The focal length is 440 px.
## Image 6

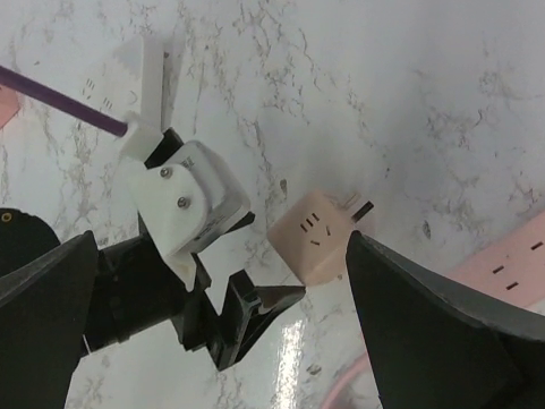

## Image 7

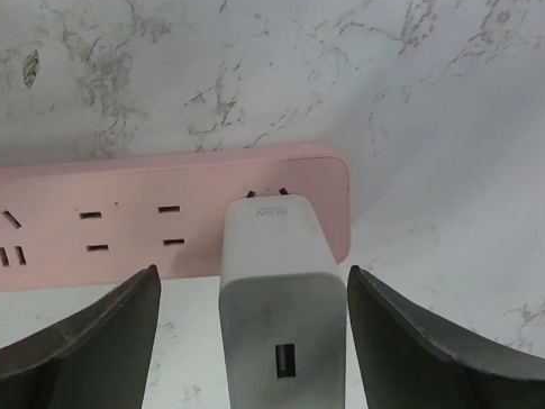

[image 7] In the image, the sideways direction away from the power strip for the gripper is right.
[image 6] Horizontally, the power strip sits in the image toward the right.
